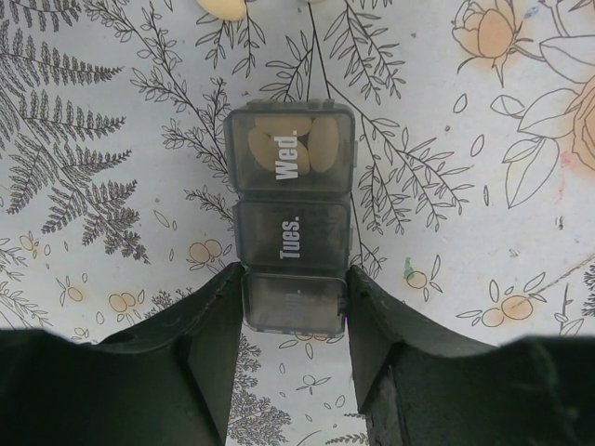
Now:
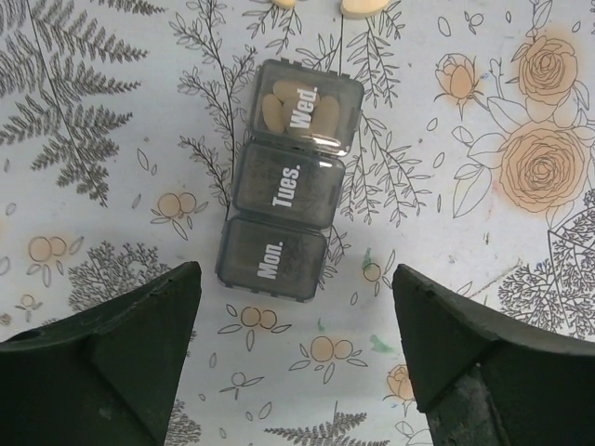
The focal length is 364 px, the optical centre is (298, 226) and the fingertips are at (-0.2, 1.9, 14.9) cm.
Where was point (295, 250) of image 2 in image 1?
[314, 295]
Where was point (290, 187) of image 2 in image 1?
[294, 239]
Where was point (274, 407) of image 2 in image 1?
[347, 398]
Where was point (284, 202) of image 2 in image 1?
[291, 254]
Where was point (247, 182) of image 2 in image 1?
[249, 241]
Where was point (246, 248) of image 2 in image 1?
[267, 299]
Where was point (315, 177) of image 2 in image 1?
[318, 225]
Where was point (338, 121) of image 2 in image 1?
[329, 162]
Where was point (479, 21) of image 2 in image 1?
out of view
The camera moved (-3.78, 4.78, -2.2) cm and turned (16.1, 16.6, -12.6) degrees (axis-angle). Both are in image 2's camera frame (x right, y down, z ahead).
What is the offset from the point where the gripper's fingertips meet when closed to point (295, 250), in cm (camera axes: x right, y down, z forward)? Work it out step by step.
Same point in image 1: (314, 295)
Lens distortion: small
Without the rotation = (314, 295) rotated by (-16.1, -16.6, 12.6) degrees = (172, 405)
Parallax in y = 405 − 250 = 155 px
Pixels from centre = 405 − 226 = 179 px
Depth = (focal length × move down − pixels from centre × move ahead) / parallax = (364 × 4.78 − 179 × (-2.2)) / 155 = (1739.92 − (-393.8)) / 155 = 2133.72 / 155 = 13.8 cm
Right of the camera = (x − centre x) × depth / focal length = (295 − 298) × 13.8 / 364 = -0.1 cm
Down from the camera = (y − centre y) × depth / focal length = (250 − 226) × 13.8 / 364 = 0.9 cm
Offset = (right, down, depth) − fingertips = (-0.1, 0.9, 13.8) − (-0.2, 1.9, 14.9) = (0.1, -1.0, -1.1) cm
Would closing now pinch that exact spot? maybe
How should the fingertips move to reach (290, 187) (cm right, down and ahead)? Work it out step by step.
Same point in image 1: (294, 239)
Lens distortion: small
Without the rotation = (294, 239) rotated by (-16.1, -16.6, 12.6) degrees = (167, 335)
Parallax in y = 335 − 187 = 148 px
Pixels from centre = 335 − 226 = 109 px
Depth = (focal length × move down − pixels from centre × move ahead) / parallax = (364 × 4.78 − 109 × (-2.2)) / 148 = (1739.92 − (-239.8)) / 148 = 1979.72 / 148 = 13.4 cm
Right of the camera = (x − centre x) × depth / focal length = (290 − 298) × 13.4 / 364 = -0.3 cm
Down from the camera = (y − centre y) × depth / focal length = (187 − 226) × 13.4 / 364 = -1.4 cm
Offset = (right, down, depth) − fingertips = (-0.3, -1.4, 13.4) − (-0.2, 1.9, 14.9) = (-0.1, -3.3, -1.5) cm
Would closing now pinch that exact spot? no
